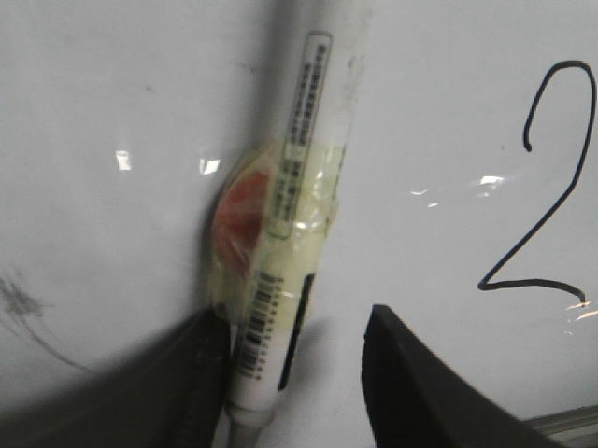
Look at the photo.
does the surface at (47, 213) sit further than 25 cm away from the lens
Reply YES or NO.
NO
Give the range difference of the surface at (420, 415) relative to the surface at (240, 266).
My estimate is -3.3 cm.
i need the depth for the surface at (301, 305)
9.7 cm.
